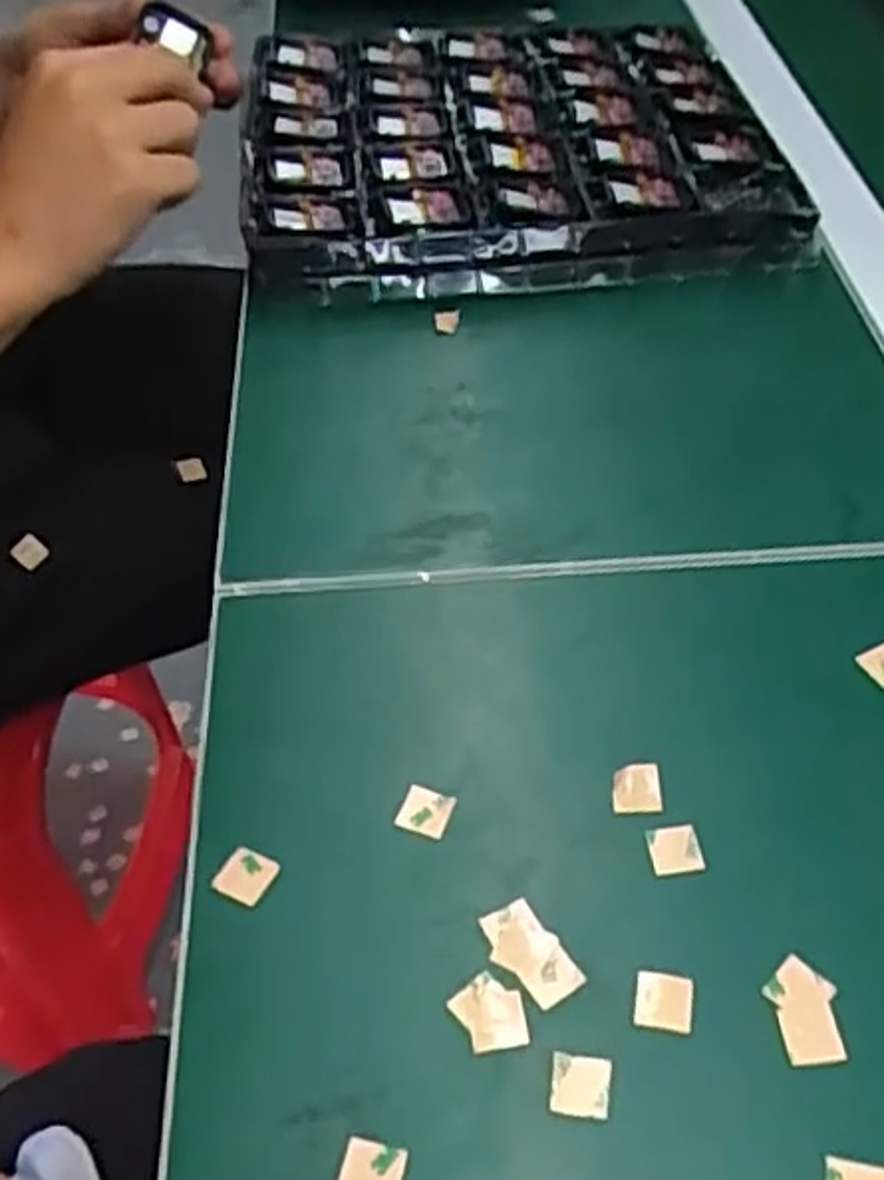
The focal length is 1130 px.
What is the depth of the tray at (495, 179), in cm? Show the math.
Endpoints: (239, 206), (807, 191)
Physical size ≈ 31.3 cm
Apparent size = √((807 - 239)² + (206 - 191)²) = 568 px
Depth = focal length · physical size / apparent size = 1130 · 31.3 / 568 = 62.3 cm
